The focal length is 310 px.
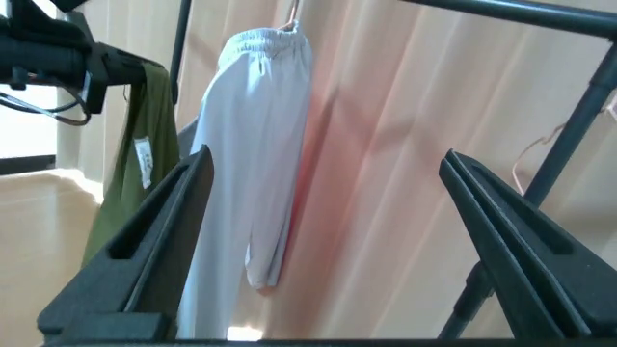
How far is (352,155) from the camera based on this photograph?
63.4 centimetres

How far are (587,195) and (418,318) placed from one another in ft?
1.21

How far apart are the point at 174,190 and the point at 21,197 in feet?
5.24

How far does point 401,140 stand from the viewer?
1.896 ft

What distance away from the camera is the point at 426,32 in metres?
0.52

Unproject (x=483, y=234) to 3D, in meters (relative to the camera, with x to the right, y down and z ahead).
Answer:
(0.063, 0.022, 0.112)

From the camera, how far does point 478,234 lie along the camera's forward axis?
4.52 inches

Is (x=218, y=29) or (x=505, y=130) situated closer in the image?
(x=505, y=130)

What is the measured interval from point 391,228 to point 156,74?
0.49m

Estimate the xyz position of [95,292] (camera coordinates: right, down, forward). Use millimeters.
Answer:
(-50, 28, 73)

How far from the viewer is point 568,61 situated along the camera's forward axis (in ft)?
1.44

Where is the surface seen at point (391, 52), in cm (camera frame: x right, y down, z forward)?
(15.0, -21.7, 55.3)

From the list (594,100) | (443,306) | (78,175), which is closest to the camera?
(594,100)

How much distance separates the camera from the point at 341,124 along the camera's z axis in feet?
2.05

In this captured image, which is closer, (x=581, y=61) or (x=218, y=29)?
(x=581, y=61)

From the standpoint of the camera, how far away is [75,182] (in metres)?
1.21

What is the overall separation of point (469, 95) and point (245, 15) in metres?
0.47

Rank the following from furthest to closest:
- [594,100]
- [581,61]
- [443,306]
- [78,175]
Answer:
[78,175] > [443,306] > [581,61] > [594,100]

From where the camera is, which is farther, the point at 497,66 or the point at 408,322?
the point at 408,322

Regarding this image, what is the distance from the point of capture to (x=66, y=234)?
115.1 centimetres

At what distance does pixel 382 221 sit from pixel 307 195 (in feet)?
0.58

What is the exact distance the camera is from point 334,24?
23.24 inches

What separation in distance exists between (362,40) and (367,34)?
15 millimetres
